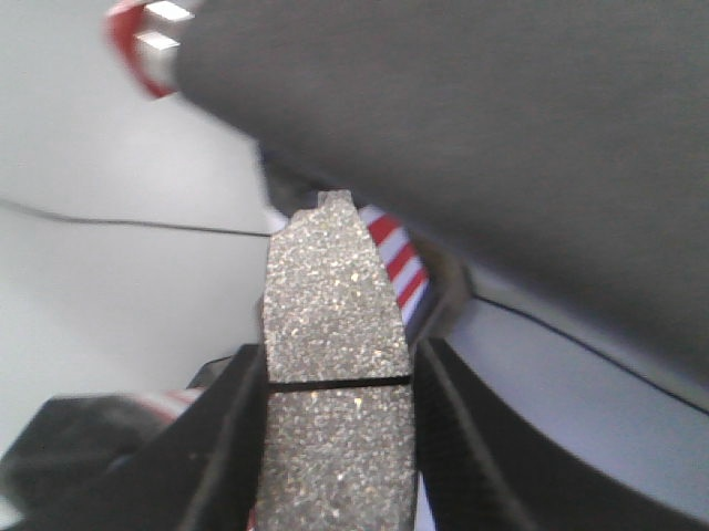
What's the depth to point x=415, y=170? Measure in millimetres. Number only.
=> 317
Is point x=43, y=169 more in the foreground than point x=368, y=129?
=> No
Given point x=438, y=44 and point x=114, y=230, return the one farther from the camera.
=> point x=114, y=230
